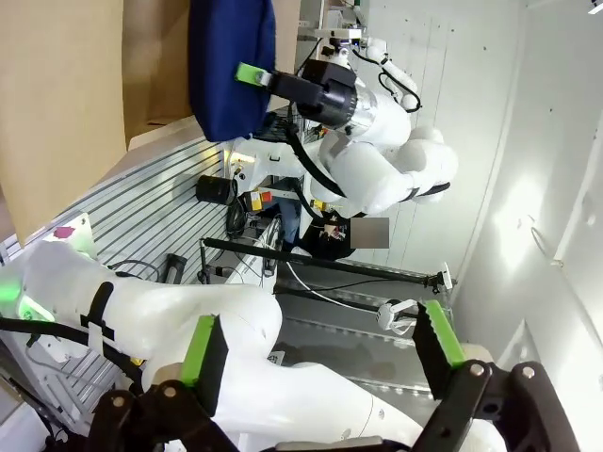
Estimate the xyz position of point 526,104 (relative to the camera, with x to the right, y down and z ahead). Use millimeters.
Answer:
(2043, -1172, 2511)

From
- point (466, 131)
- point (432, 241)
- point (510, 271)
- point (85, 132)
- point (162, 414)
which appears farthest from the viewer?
point (432, 241)

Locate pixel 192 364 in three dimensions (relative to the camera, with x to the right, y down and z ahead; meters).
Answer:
(-0.037, 0.044, 0.104)

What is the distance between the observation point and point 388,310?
1.471 metres

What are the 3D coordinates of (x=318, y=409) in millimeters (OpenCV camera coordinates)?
(18, 199, 348)

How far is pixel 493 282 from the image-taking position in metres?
2.848

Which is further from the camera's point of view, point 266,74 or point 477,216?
point 477,216

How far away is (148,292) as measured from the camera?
389 mm

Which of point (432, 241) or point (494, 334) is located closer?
point (494, 334)

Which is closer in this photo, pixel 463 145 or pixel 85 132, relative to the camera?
pixel 85 132

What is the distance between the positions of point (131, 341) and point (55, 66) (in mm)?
319

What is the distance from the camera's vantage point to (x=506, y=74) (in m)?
2.706

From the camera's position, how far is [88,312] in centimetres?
37.9

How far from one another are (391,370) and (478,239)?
172.0cm

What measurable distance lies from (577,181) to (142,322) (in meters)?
2.436

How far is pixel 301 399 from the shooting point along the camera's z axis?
34.6 cm

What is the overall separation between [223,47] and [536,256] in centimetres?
260.4

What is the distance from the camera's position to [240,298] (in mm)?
402

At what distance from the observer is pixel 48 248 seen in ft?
1.436

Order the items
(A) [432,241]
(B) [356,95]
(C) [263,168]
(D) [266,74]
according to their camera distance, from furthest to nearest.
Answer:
(A) [432,241] → (C) [263,168] → (B) [356,95] → (D) [266,74]

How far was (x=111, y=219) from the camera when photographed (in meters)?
0.612

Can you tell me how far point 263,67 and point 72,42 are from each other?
25.0 centimetres

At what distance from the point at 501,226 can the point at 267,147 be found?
268.2 centimetres
